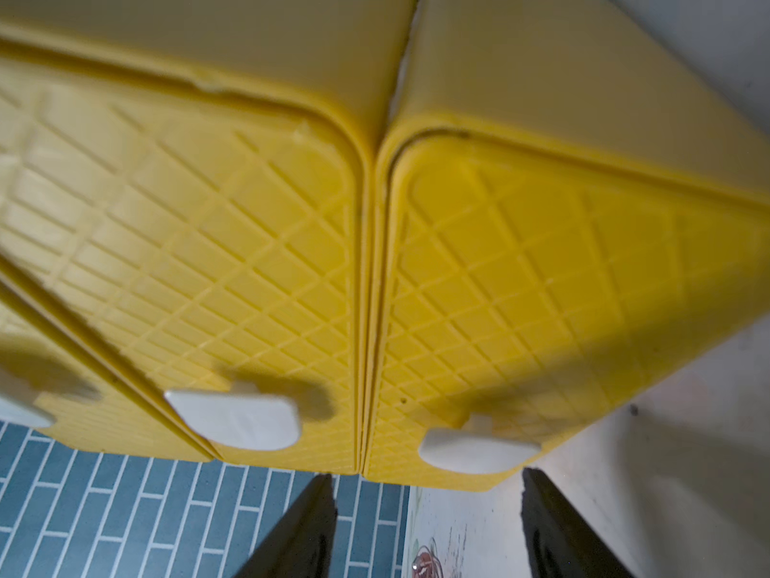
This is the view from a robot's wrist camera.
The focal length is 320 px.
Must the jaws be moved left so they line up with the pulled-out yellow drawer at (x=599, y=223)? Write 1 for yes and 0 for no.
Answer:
0
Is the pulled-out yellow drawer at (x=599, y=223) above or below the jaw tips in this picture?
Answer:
above
